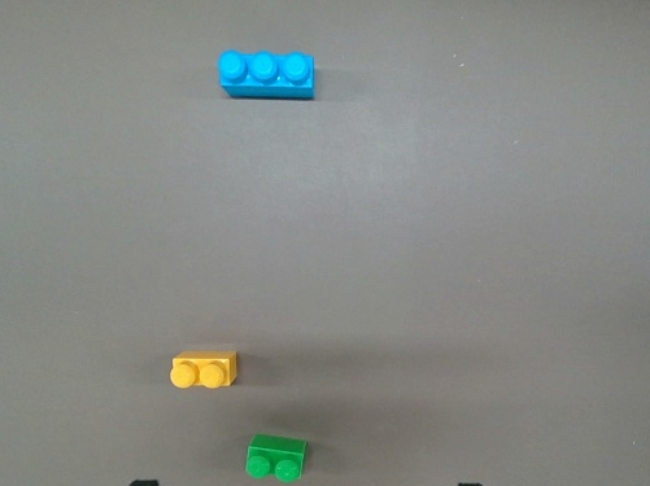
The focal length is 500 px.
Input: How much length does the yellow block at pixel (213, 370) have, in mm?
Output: 68 mm.
